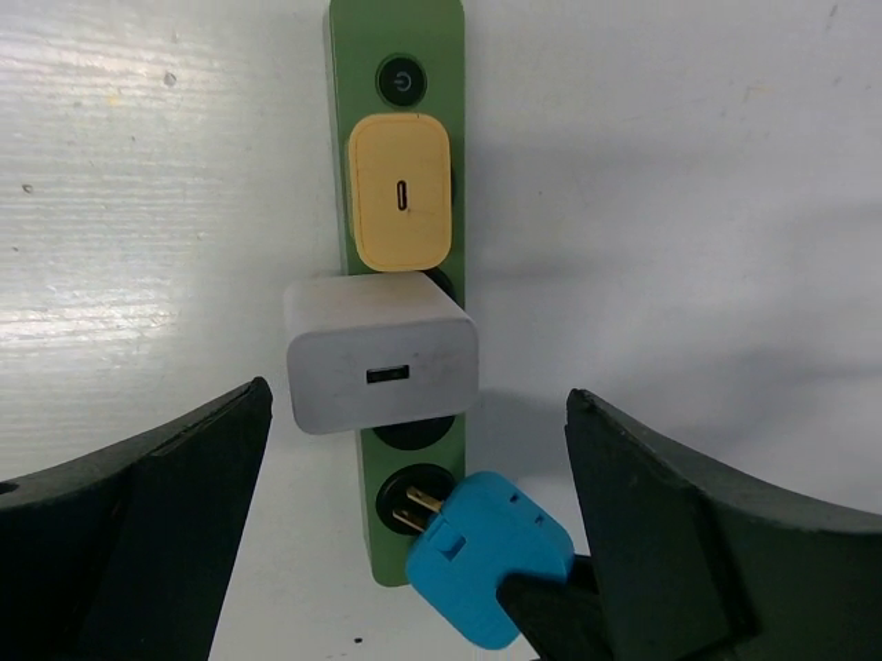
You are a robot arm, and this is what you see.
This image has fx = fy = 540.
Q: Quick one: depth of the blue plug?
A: It's 0.216 m away.
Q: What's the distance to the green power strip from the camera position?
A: Approximately 0.178 m.
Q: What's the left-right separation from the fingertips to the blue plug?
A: That's 0.026 m right.
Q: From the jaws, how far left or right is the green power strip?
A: Maybe 0.010 m left.
